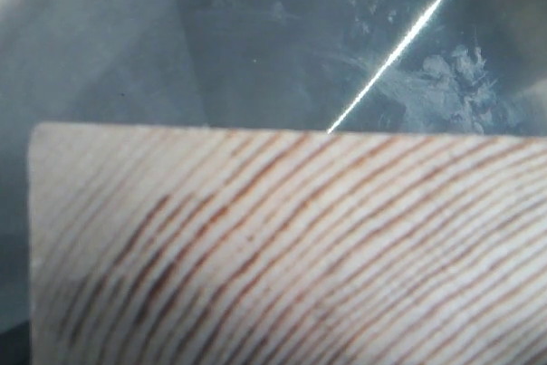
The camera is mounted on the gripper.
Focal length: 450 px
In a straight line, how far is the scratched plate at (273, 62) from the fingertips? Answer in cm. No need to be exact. Approx. 8 cm.
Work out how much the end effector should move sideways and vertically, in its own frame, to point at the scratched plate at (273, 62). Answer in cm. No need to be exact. Left 1 cm and up 6 cm.
